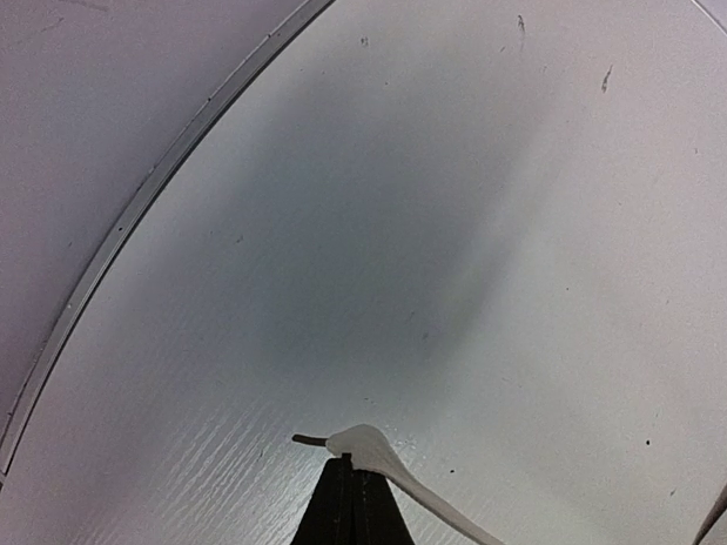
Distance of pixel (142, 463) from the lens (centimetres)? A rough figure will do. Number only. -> 16
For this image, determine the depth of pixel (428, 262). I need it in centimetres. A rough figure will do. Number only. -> 18
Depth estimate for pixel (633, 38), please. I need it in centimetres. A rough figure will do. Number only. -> 20
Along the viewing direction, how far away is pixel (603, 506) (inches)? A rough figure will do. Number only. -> 7
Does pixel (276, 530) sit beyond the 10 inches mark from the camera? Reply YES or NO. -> NO
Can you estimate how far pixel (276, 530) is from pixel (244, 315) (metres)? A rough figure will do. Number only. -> 0.10
